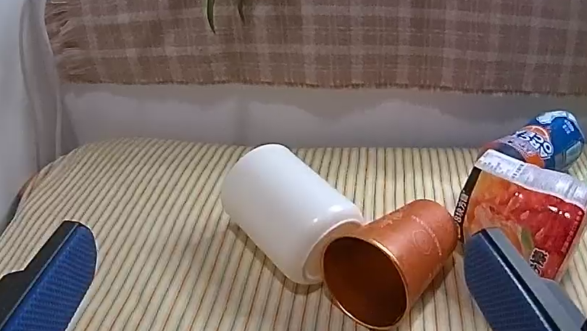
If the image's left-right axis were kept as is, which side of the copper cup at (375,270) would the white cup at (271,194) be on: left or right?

left

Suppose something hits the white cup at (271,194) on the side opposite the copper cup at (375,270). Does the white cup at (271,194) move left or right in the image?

right

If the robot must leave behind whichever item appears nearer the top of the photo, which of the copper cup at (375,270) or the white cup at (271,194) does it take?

the copper cup

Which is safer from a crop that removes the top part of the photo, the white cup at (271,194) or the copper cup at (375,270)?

the copper cup

